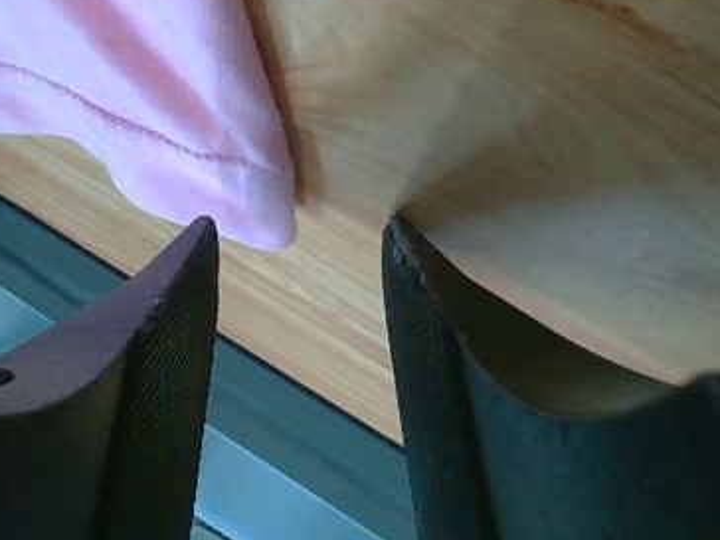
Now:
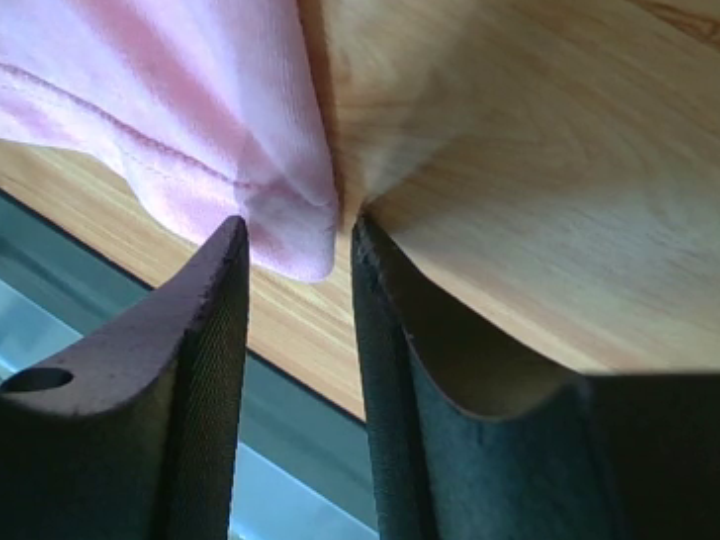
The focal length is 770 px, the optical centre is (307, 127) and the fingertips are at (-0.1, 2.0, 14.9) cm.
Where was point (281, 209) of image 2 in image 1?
[241, 178]
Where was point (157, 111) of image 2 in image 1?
[120, 87]
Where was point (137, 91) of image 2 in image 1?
[101, 69]
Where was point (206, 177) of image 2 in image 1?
[170, 150]
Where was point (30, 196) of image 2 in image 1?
[12, 190]
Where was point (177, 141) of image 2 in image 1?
[140, 116]
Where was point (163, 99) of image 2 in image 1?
[124, 74]
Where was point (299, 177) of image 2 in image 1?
[254, 143]
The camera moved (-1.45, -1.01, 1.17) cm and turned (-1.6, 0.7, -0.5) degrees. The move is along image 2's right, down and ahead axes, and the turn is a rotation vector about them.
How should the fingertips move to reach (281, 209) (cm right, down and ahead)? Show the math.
Same point in image 1: (241, 178)
Lens distortion: small
With the camera's turn undone = (241, 178) rotated by (1.6, -0.7, 0.5) degrees = (231, 156)
Shift in y = 156 - 209 = -53 px
Pixels from centre = 156 - 127 = 29 px
Depth = (focal length × move down - pixels from centre × move ahead) / shift = (770 × (-1.01) - 29 × 1.17) / (-53) = (-777.7 - 33.93) / (-53) = -811.63 / (-53) = 15.3 cm
Right of the camera = (x - centre x) × depth / focal length = (281 - 307) × 15.3 / 770 = -0.5 cm
Down from the camera = (y - centre y) × depth / focal length = (209 - 127) × 15.3 / 770 = 1.6 cm
From the fingertips = (right, down, depth) - fingertips = (-0.5, 1.6, 15.3) - (-0.1, 2.0, 14.9) = (-0.4, -0.4, 0.4) cm
Would the fingertips close on that exact spot? maybe
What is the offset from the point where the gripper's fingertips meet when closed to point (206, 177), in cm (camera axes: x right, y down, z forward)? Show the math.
Same point in image 1: (170, 150)
Lens distortion: small
With the camera's turn undone = (170, 150) rotated by (1.6, -0.7, 0.5) degrees = (160, 127)
Shift in y = 127 - 177 = -50 px
Pixels from centre = 127 - 127 = 0 px
Depth = (focal length × move down - pixels from centre × move ahead) / shift = (770 × (-1.01) - 0 × 1.17) / (-50) = (-777.7 - 0) / (-50) = -777.7 / (-50) = 15.6 cm
Right of the camera = (x - centre x) × depth / focal length = (206 - 307) × 15.6 / 770 = -2.0 cm
Down from the camera = (y - centre y) × depth / focal length = (177 - 127) × 15.6 / 770 = 1.0 cm
From the fingertips = (right, down, depth) - fingertips = (-2.0, 1.0, 15.6) - (-0.1, 2.0, 14.9) = (-1.9, -1.0, 0.7) cm
Would the fingertips close on that exact spot? maybe
